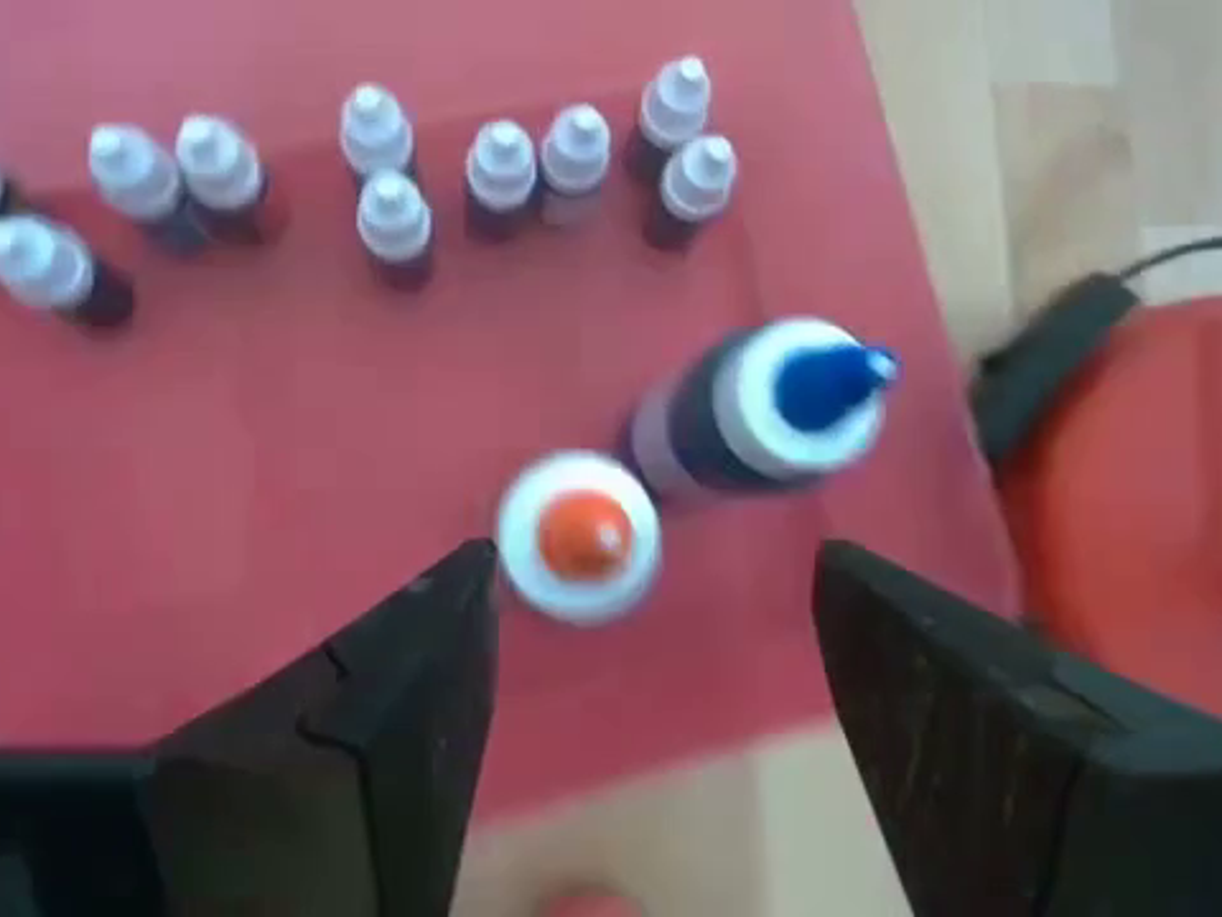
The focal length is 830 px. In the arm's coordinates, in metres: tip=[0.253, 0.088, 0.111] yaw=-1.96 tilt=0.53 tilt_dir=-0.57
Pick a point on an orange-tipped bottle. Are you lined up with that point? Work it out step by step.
Orange-tipped bottle: at (579, 538)
Spot straight below the gripper: (620, 595)
Error right in the picture ≈ -0.007 m
Error up in the picture ≈ 0.010 m
Picture right, in the arm's axes = (cos(yaw), sin(yaw)) = (cos(-1.96), sin(-1.96)) = (-0.379, -0.925)
Picture up, in the arm's axes = (-sin(yaw), cos(yaw)) = (0.925, -0.379)
Move = error right × picture right + error up × picture up = -0.007 × (-0.379, -0.925) + 0.010 × (0.925, -0.379) = (0.012, 0.003) m
Target = tip + move = (0.253, 0.088) + (0.012, 0.003) = (0.265, 0.091) m
Distance to move = √(0.012² + 0.003²) = 0.012 m
Lined up (within 0.02 m)? 0.012 < 0.02, so yes
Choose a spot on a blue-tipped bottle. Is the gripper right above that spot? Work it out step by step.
Blue-tipped bottle: at (767, 406)
Spot straight below the gripper: (620, 595)
Error right in the picture ≈ 0.026 m
Error up in the picture ≈ 0.033 m
Picture right, in the arm's axes = (cos(yaw), sin(yaw)) = (cos(-1.96), sin(-1.96)) = (-0.379, -0.925)
Picture up, in the arm's axes = (-sin(yaw), cos(yaw)) = (0.925, -0.379)
Move = error right × picture right + error up × picture up = 0.026 × (-0.379, -0.925) + 0.033 × (0.925, -0.379) = (0.021, -0.037) m
Target = tip + move = (0.253, 0.088) + (0.021, -0.037) = (0.274, 0.051) m
Distance to move = √(0.021² + (-0.037)²) = 0.043 m
Lined up (within 0.02 m)? 0.043 ≥ 0.02, so no
